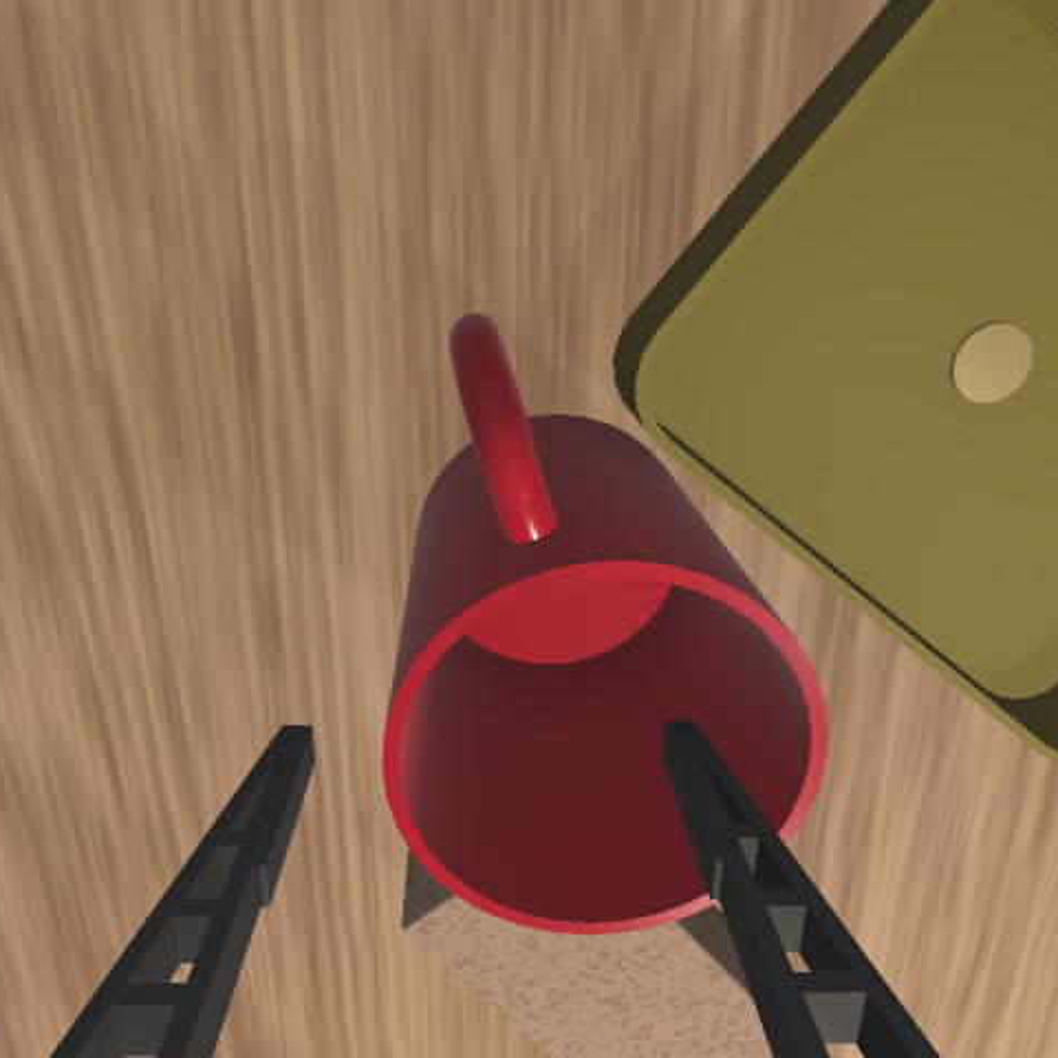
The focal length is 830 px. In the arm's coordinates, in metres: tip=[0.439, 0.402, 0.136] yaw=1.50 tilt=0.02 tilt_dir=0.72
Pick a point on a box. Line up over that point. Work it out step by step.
Box: at (596, 979)
Going straight down, the gripper lands at: (481, 548)
Offset right in the image: about 0.032 m
Offset up in the image: about -0.132 m
Image right, in the arm's axes = (cos(yaw), sin(yaw)) = (cos(1.50), sin(1.50)) = (0.071, 0.997)
Image up, in the arm's axes = (-sin(yaw), cos(yaw)) = (-0.997, 0.071)
Move = offset right * image right + offset up * image up = 0.032 * (0.071, 0.997) + (-0.132) * (-0.997, 0.071) = (0.134, 0.023) m
New position = tip + move = (0.439, 0.402) + (0.134, 0.023) = (0.573, 0.425) m
Distance to move = sqrt(0.134^2 + 0.023^2) = 0.136 m
Lined up before moving (within 0.02 m)? 0.136 >= 0.02, so no
